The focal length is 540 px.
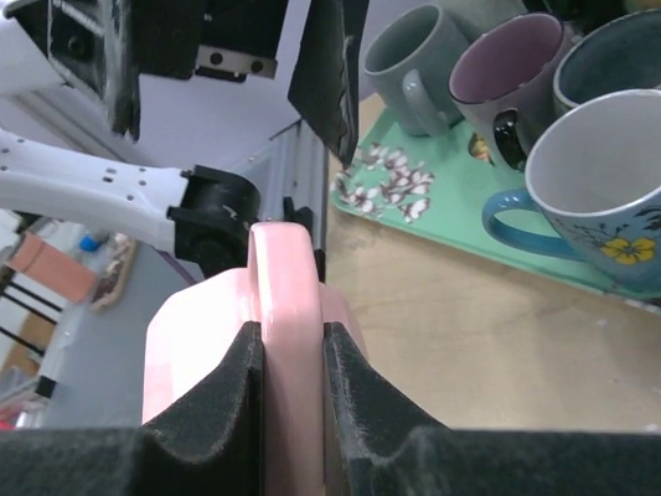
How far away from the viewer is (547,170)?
0.31 meters

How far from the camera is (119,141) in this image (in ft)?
2.59

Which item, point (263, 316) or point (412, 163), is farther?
point (412, 163)

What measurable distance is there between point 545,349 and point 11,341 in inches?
102.51

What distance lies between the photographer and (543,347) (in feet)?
1.18

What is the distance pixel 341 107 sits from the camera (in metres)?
0.21

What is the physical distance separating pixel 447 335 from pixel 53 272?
2.368ft

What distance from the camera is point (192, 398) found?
0.289 feet

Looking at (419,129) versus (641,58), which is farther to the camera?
(419,129)

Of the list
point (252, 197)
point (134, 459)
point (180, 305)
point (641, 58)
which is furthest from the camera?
point (252, 197)

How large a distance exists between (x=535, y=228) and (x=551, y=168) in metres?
0.11

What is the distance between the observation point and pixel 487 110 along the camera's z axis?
1.297 ft

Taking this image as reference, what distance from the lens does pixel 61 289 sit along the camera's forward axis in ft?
2.91

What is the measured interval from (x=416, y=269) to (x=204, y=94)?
1.397ft

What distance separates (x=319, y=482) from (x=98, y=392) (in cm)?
67.2

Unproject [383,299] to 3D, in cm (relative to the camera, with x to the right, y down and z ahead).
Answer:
(4.6, 4.6, 47.7)

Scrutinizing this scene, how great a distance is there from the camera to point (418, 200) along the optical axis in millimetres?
515

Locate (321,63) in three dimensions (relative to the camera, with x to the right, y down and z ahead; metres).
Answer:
(-0.004, -0.076, 0.226)

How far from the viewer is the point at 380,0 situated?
2.085ft

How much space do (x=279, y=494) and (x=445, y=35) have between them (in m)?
0.47

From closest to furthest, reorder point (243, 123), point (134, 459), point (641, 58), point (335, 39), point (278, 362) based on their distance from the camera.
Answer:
point (134, 459) → point (278, 362) → point (335, 39) → point (641, 58) → point (243, 123)

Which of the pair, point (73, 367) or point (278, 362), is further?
point (73, 367)

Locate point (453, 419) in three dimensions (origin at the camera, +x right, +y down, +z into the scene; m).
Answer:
(0.084, 0.118, 0.370)
